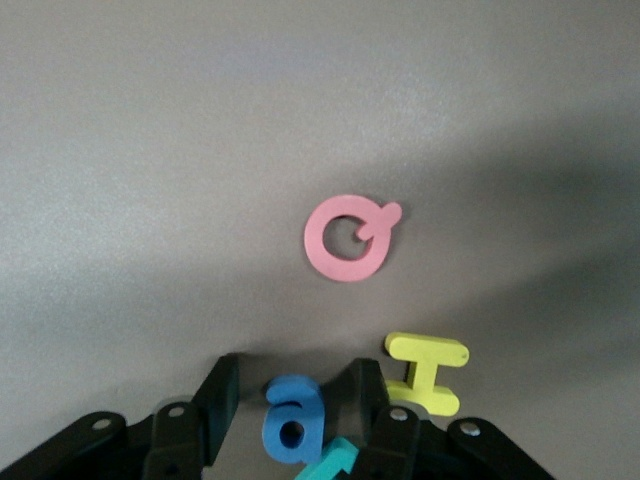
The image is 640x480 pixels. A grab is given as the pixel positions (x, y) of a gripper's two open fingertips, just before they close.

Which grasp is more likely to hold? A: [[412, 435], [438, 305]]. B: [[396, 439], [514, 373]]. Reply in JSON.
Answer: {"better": "A", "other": "slips"}

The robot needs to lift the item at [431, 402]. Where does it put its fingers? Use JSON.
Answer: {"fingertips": [[371, 405], [482, 326]]}

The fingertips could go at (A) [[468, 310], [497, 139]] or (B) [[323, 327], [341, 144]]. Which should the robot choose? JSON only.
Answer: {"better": "B", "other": "misses"}

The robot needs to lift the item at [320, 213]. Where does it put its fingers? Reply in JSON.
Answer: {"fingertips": [[311, 299], [393, 169]]}

